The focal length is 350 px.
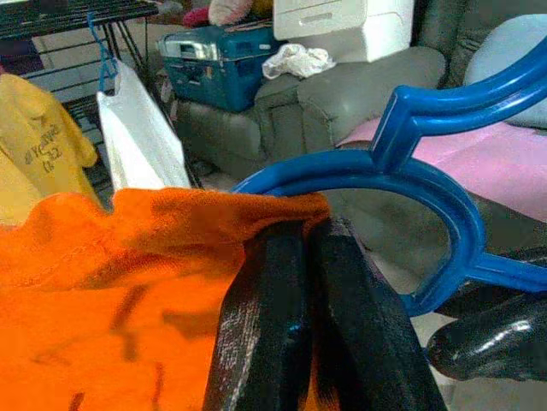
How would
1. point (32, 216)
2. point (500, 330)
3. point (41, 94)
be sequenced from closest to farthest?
1. point (32, 216)
2. point (500, 330)
3. point (41, 94)

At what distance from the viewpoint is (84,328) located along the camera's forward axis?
0.116 meters

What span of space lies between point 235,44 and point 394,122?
3.703ft

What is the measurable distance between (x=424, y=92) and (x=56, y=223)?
0.330ft

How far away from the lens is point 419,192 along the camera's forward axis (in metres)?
0.091

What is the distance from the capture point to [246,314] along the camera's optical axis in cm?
6.1

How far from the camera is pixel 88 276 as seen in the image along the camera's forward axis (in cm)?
10.2

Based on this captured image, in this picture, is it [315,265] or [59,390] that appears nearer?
[315,265]

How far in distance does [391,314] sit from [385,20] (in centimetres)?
112.5

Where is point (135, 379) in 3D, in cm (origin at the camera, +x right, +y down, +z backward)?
(-5.5, 6.8, -13.5)

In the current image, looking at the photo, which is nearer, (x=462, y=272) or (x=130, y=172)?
(x=462, y=272)

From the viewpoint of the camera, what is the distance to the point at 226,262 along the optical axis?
0.097 m

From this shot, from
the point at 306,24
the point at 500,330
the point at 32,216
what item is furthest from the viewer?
the point at 306,24

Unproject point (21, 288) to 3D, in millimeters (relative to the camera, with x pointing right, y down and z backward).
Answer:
(-80, 26, -108)

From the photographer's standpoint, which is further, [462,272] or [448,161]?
[448,161]

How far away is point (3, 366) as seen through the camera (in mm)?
125

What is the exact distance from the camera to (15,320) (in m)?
0.113

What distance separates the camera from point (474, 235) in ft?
0.325

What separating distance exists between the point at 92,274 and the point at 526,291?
0.150 metres

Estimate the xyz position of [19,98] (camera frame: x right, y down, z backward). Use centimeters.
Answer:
(-56.2, -23.2, -75.4)

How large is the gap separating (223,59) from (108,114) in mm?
487

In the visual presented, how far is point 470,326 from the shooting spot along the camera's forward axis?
0.131 metres

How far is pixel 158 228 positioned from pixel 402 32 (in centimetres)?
120.4
